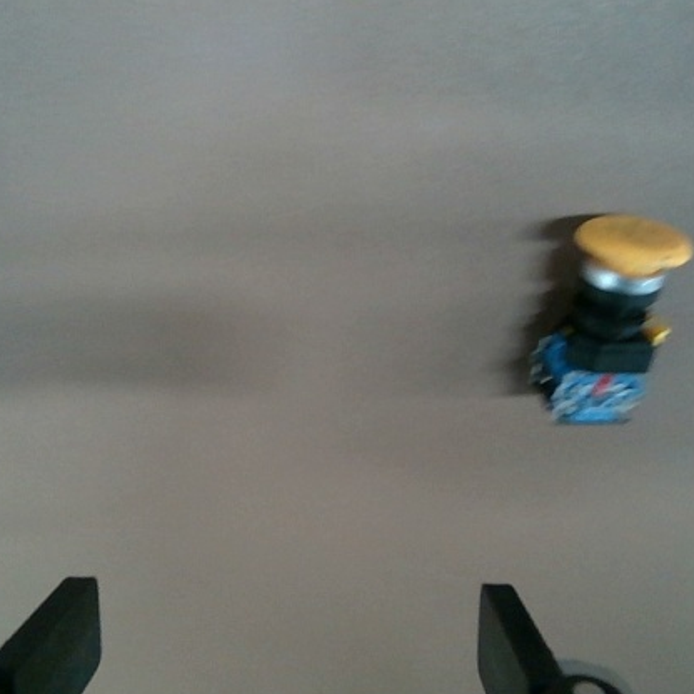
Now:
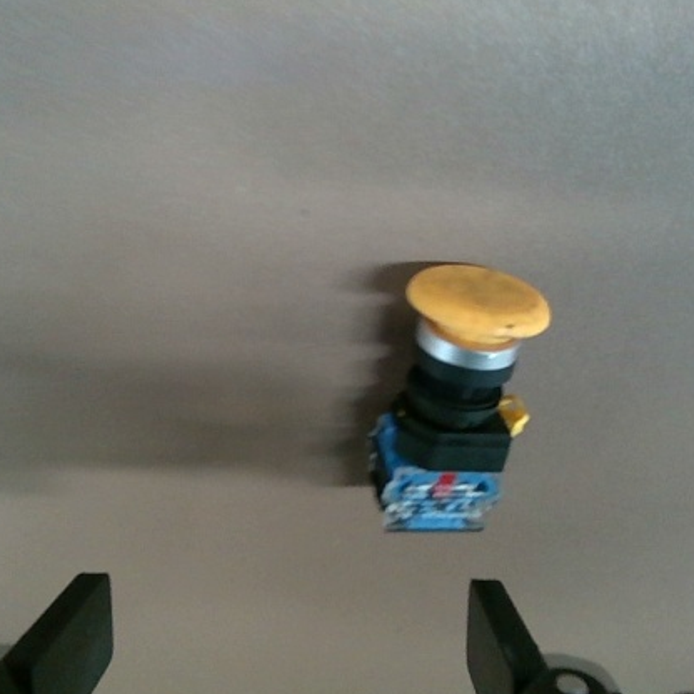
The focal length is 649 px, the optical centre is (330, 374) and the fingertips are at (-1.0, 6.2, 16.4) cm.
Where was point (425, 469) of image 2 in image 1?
[590, 371]
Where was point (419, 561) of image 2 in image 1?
[576, 449]
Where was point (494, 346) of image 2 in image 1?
[648, 275]
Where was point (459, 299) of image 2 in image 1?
[621, 241]
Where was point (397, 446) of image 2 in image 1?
[566, 356]
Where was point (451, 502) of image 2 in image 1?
[606, 399]
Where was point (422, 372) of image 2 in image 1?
[586, 299]
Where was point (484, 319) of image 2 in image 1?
[643, 255]
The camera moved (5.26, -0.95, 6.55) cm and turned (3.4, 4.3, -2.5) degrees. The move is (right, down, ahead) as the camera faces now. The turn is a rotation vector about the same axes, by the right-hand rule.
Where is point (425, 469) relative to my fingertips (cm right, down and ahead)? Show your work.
In image 1: (590, 371)
Lens distortion: small
Corrected for the turn = (590, 371) rotated by (-3.4, -4.3, 2.5) degrees = (535, 419)
Disparity in x = 535 - 425 = 110 px
Pixels from centre = 535 - 330 = 205 px
Depth = (focal length * move right - pixels from centre * move ahead) / disparity = (649 * 5.26 - 205 * 6.55) / 110 = (3413.74 - 1342.75) / 110 = 2070.99 / 110 = 18.8 cm
Right of the camera = (x - centre x) * depth / focal length = (425 - 330) * 18.8 / 649 = 2.8 cm
Down from the camera = (y - centre y) * depth / focal length = (469 - 374) * 18.8 / 649 = 2.8 cm
From the fingertips = (right, down, depth) - fingertips = (2.8, 2.8, 18.8) - (-1.0, 6.2, 16.4) = (3.8, -3.4, 2.4) cm
Would closing now pinch that exact spot? no
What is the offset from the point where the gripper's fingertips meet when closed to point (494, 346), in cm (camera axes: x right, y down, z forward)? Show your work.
In image 1: (648, 275)
Lens distortion: small
Corrected for the turn = (648, 275) rotated by (-3.4, -4.3, 2.5) degrees = (591, 329)
Disparity in x = 591 - 494 = 97 px
Pixels from centre = 591 - 330 = 261 px
Depth = (focal length * move right - pixels from centre * move ahead) / disparity = (649 * 5.26 - 261 * 6.55) / 97 = (3413.74 - 1709.55) / 97 = 1704.19 / 97 = 17.6 cm
Right of the camera = (x - centre x) * depth / focal length = (494 - 330) * 17.6 / 649 = 4.4 cm
Down from the camera = (y - centre y) * depth / focal length = (346 - 374) * 17.6 / 649 = -0.8 cm
From the fingertips = (right, down, depth) - fingertips = (4.4, -0.8, 17.6) - (-1.0, 6.2, 16.4) = (5.4, -7.0, 1.2) cm
Would closing now pinch that exact spot? no
